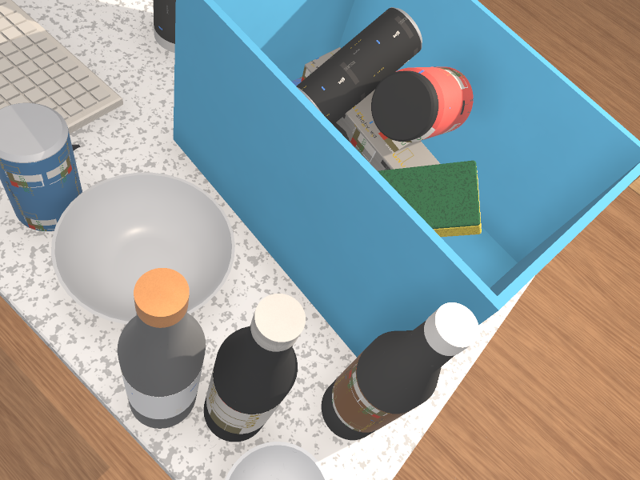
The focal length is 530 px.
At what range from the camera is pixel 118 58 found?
0.680m

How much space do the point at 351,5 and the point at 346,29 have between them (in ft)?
0.115

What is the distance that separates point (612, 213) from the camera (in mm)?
1907

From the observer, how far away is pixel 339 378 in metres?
0.482

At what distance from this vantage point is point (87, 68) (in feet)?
2.107

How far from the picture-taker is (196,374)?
38.3cm

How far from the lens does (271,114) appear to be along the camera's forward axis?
1.486ft

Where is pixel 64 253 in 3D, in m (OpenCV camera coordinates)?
(-0.238, 0.012, 0.497)

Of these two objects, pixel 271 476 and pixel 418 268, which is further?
pixel 271 476

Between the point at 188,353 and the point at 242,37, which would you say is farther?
the point at 242,37

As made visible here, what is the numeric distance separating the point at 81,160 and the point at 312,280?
0.959 feet

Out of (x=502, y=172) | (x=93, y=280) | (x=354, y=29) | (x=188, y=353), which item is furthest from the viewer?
(x=354, y=29)

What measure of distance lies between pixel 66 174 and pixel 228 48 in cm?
18.8

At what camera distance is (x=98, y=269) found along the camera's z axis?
0.528m

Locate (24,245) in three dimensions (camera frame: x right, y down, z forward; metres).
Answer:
(-0.294, 0.005, 0.530)

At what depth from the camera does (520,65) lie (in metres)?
0.538

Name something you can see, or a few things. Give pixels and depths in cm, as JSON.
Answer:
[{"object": "bowl", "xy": [140, 241], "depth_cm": 55.8}, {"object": "bottle", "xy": [254, 370], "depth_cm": 34.6}, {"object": "jar", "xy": [421, 102], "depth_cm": 49.1}, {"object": "sponge", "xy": [442, 195], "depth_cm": 47.0}]

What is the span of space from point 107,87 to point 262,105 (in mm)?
278
